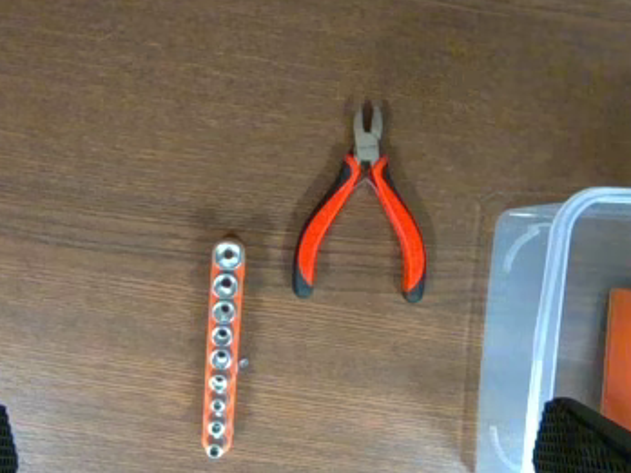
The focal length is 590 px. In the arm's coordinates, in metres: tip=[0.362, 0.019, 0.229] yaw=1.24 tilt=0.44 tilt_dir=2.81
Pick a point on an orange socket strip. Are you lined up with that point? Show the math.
Orange socket strip: at (227, 274)
Spot straight below the gripper: (276, 275)
Error right in the image ~ -0.026 m
Error up in the image ~ 0.002 m
Image right, in the arm's axes = (cos(yaw), sin(yaw)) = (cos(1.24), sin(1.24)) = (0.325, 0.946)
Image up, in the arm's axes = (-sin(yaw), cos(yaw)) = (-0.946, 0.325)
Move = error right * image right + error up * image up = -0.026 * (0.325, 0.946) + 0.002 * (-0.946, 0.325) = (-0.010, -0.024) m
New position = tip + move = (0.362, 0.019) + (-0.010, -0.024) = (0.352, -0.005) m
Distance to move = sqrt((-0.010)**2 + (-0.024)**2) = 0.026 m
Lined up (within 0.02 m)? 0.026 >= 0.02, so no
